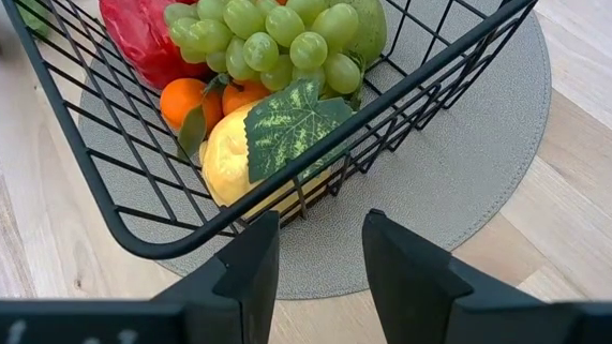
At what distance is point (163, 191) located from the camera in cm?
24.9

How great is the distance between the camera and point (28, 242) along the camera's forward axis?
0.828 feet

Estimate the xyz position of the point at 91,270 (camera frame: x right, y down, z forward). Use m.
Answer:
(-0.151, 0.069, 0.238)

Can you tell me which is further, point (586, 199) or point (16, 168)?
point (16, 168)

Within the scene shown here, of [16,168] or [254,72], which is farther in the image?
[16,168]

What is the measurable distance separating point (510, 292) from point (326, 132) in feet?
0.333

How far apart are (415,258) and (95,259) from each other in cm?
24.3

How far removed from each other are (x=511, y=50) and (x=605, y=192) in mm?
114

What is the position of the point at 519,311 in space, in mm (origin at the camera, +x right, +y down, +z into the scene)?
(28, 18, 47)

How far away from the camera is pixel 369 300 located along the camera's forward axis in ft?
0.683

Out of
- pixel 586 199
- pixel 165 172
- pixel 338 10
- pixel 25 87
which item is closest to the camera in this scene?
pixel 338 10

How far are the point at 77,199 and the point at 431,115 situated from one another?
0.271 m

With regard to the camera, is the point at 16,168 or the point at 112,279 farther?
the point at 16,168

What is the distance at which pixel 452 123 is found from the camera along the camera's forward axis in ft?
0.793

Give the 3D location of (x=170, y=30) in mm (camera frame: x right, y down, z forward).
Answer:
(-74, -78, 185)

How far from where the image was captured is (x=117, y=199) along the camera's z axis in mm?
255

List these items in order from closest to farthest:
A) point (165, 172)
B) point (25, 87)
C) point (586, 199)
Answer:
point (586, 199) < point (165, 172) < point (25, 87)

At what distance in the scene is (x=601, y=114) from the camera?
0.761 feet

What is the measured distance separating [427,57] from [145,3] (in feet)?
0.678

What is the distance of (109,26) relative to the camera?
9.13 inches

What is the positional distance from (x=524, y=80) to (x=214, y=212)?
0.773ft

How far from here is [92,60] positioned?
1.020ft

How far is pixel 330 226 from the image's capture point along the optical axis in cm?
22.7
